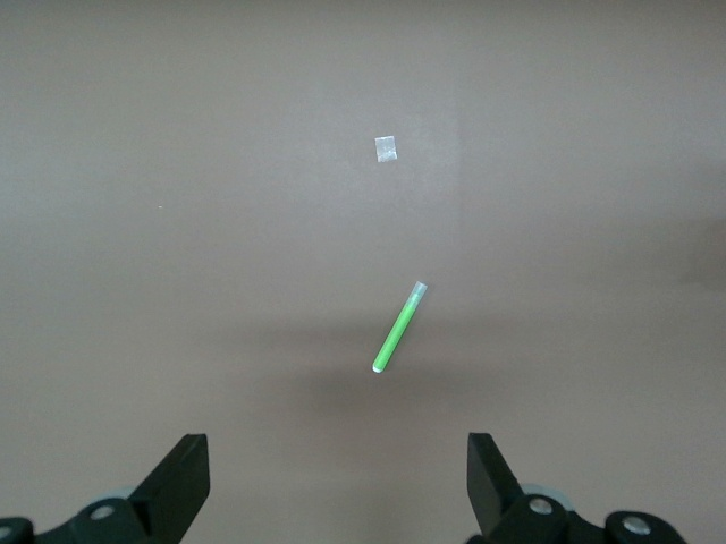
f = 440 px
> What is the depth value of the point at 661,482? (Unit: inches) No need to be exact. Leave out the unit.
23
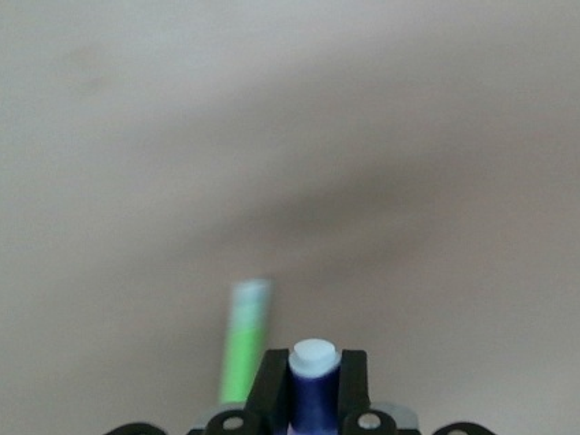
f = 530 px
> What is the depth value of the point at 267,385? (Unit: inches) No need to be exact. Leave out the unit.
6
